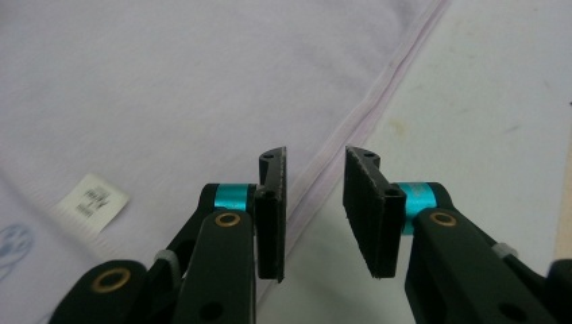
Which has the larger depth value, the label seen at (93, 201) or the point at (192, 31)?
That's the point at (192, 31).
